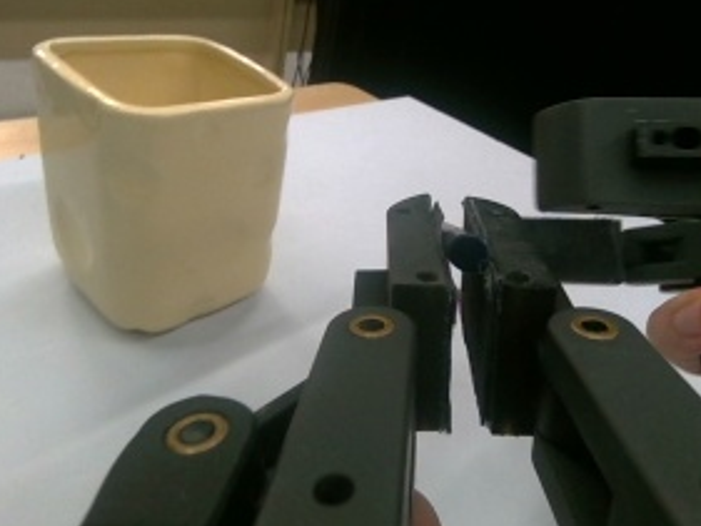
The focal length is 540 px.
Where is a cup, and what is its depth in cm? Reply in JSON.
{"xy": [163, 113], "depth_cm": 18.8}
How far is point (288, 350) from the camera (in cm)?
26.0
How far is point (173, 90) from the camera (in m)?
0.27
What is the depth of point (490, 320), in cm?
8.4
